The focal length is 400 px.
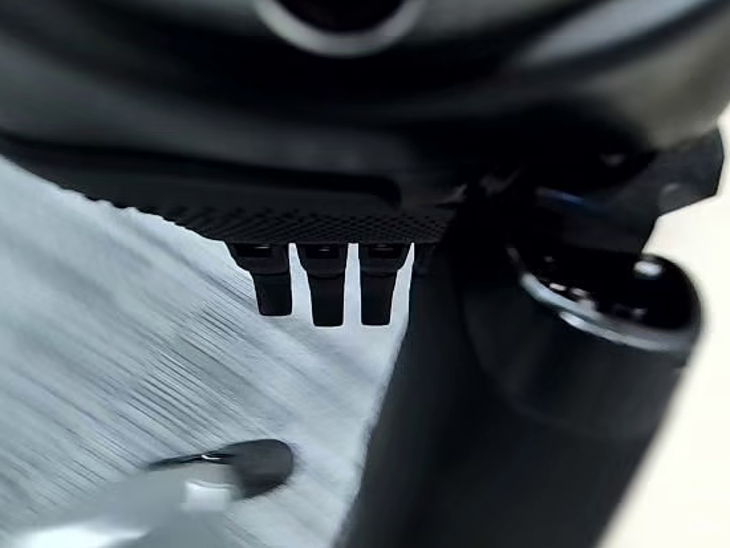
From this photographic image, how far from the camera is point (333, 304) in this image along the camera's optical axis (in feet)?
0.523

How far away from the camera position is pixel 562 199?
6.1 cm

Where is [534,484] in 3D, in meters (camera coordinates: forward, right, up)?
(0.067, 0.029, -0.036)

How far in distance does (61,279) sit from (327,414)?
1.366 ft

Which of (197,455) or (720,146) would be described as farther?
(197,455)

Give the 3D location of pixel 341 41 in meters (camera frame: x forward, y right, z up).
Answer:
(0.047, -0.003, 0.026)

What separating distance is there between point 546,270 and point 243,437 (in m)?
0.584

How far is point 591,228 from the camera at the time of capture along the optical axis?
0.062m

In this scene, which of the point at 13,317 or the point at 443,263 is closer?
the point at 443,263

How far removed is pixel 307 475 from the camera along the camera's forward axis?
56.9 centimetres

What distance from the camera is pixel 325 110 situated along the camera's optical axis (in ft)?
0.169

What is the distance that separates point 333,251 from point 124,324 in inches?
21.82

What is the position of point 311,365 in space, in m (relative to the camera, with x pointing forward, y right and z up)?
(0.615, -0.083, -0.141)

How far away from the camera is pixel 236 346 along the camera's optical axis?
1.946 feet

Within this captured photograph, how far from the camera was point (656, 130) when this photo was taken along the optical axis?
55mm

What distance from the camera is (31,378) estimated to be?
52.0cm

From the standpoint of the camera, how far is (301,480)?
0.566 m

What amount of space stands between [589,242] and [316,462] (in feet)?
1.952

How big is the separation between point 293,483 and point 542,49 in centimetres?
61.9

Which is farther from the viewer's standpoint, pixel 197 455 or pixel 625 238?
pixel 197 455

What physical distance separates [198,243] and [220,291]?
82mm
